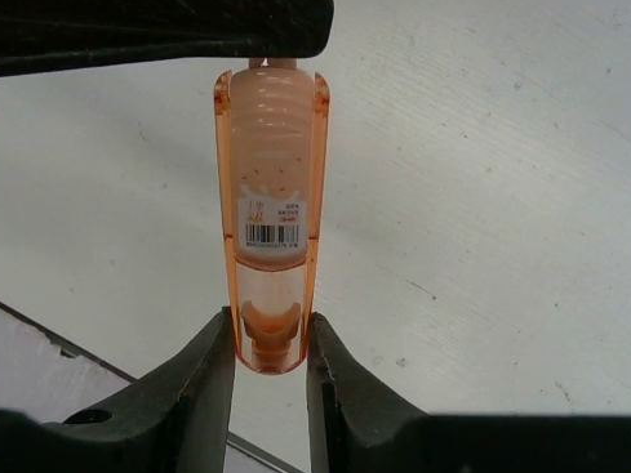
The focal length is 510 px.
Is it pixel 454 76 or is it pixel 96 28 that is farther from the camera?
pixel 454 76

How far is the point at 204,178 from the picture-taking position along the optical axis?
321 mm

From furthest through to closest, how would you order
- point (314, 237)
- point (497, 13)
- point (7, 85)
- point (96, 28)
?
point (7, 85), point (497, 13), point (314, 237), point (96, 28)

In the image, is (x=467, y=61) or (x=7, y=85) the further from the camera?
(x=7, y=85)

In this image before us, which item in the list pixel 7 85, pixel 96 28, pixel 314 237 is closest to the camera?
pixel 96 28

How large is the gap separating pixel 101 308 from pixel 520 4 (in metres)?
0.32

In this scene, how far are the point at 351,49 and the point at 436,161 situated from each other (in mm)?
82

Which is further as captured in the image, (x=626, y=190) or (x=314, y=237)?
(x=626, y=190)

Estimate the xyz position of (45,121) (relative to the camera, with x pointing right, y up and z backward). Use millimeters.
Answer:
(-176, 75, -325)

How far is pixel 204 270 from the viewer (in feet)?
1.08

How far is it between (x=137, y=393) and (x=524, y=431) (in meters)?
0.07

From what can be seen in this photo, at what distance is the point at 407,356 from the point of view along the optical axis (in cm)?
32.6

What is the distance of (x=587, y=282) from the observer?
1.008ft

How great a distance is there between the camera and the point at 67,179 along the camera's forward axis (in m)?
0.33

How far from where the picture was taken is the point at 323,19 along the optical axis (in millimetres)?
105

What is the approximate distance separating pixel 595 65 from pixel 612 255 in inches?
4.28

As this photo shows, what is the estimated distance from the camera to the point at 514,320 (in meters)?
0.32

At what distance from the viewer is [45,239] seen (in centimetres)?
33.8

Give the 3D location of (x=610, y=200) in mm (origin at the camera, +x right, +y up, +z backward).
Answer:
(170, 20, -299)

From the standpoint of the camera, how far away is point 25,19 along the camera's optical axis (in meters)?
0.09

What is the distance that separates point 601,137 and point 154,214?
27.2 cm

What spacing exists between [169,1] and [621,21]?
27.9cm

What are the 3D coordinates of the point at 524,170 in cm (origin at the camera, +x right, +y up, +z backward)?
(12.1, 3.8, -30.1)
